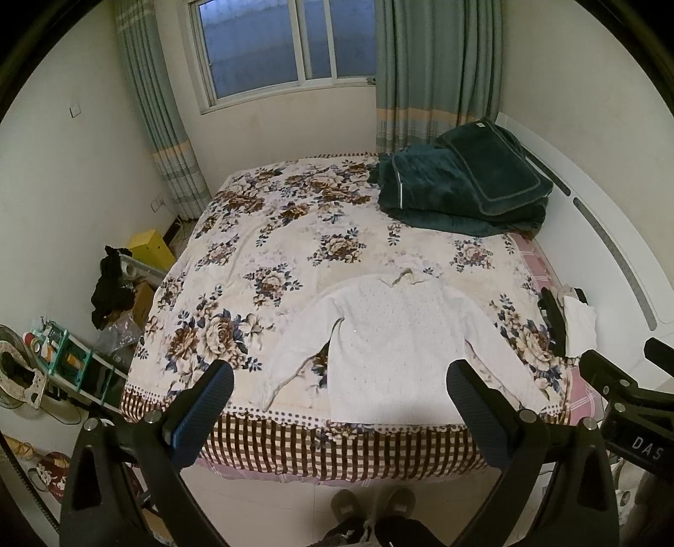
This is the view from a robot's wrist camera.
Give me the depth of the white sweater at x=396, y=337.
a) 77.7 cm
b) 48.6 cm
a)
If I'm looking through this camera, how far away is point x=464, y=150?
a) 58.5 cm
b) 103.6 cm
b)
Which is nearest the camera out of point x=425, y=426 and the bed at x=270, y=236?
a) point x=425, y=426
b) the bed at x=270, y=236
a)
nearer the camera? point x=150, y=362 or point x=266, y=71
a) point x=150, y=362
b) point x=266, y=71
a)
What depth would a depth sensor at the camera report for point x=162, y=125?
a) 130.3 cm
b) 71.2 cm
a)
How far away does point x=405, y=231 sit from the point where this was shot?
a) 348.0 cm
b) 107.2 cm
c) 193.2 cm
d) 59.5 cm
b)
